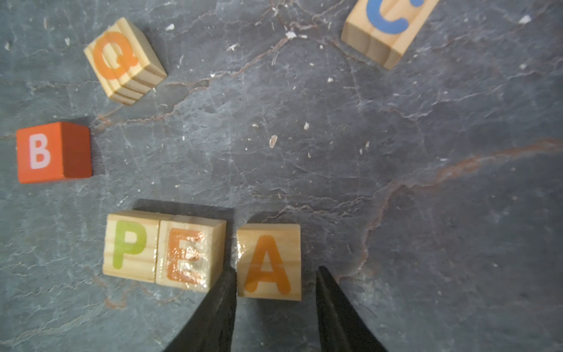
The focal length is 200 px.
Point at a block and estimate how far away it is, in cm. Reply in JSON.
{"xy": [268, 243], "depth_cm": 9.2}
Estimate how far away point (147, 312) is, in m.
0.114
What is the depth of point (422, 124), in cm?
9.9
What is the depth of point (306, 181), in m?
0.105
